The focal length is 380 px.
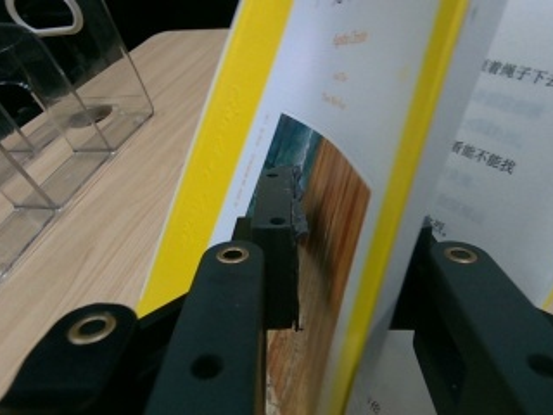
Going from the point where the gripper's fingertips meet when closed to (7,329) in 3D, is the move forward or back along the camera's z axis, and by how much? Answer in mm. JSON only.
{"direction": "forward", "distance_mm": 138}

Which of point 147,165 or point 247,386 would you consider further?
point 147,165

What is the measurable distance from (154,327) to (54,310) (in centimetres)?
22.4

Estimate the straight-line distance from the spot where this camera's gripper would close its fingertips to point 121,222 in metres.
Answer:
0.24

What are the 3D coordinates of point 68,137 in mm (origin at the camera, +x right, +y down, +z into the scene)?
(-200, -68, 374)

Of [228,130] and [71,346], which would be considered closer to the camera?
[71,346]

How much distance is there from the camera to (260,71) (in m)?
0.16

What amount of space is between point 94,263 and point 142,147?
141 mm

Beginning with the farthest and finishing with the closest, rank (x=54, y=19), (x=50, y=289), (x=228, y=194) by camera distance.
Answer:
(x=54, y=19) > (x=50, y=289) > (x=228, y=194)

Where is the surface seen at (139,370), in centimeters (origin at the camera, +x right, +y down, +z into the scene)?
(-2.3, 2.7, 6.4)

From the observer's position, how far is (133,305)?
241 mm

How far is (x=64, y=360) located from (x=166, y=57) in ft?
1.81

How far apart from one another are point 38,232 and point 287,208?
29.2 cm

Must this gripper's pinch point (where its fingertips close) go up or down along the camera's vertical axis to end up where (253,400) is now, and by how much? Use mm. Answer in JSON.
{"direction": "down", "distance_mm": 22}

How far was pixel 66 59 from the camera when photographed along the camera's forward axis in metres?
0.36

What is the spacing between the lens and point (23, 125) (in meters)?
0.44

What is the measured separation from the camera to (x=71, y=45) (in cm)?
36.5

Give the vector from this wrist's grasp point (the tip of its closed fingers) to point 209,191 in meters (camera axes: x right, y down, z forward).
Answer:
(-0.046, -0.009, 0.056)

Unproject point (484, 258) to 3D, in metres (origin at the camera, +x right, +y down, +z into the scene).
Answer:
(0.042, 0.010, 0.073)

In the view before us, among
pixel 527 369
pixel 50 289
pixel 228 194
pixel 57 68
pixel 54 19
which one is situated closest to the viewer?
pixel 527 369

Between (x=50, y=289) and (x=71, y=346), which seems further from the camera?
(x=50, y=289)

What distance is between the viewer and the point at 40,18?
36.4 centimetres

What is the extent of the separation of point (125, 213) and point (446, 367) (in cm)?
28.6

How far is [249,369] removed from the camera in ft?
0.17

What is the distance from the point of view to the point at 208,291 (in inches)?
2.63

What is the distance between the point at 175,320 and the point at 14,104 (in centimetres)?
38.6

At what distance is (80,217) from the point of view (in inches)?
12.54
